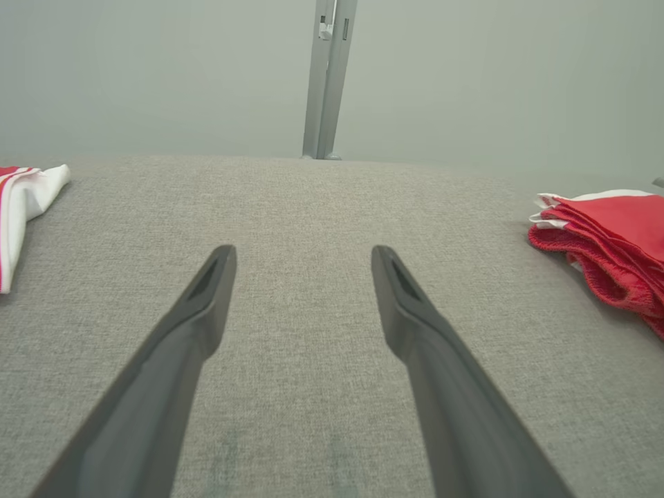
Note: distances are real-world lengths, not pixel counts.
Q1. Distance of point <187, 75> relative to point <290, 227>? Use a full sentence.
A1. Point <290, 227> and point <187, 75> sit about 49.4cm from each other.

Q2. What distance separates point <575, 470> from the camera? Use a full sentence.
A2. The distance from the camera to point <575, 470> is 17.0cm.

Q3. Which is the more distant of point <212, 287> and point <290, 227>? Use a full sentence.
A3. For point <212, 287> versus point <290, 227>, the deeper object is point <290, 227>.

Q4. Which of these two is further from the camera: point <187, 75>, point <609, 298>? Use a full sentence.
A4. Out of point <187, 75> and point <609, 298>, the one further from the camera is point <187, 75>.

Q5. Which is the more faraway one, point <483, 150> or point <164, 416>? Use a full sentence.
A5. Of point <483, 150> and point <164, 416>, the one farther from the camera is point <483, 150>.

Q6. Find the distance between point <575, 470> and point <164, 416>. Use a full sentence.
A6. The distance from point <575, 470> to point <164, 416> is 19.8cm.

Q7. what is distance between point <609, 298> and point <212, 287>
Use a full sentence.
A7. In the real scene, point <609, 298> and point <212, 287> are separated by 27.7cm, point to point.

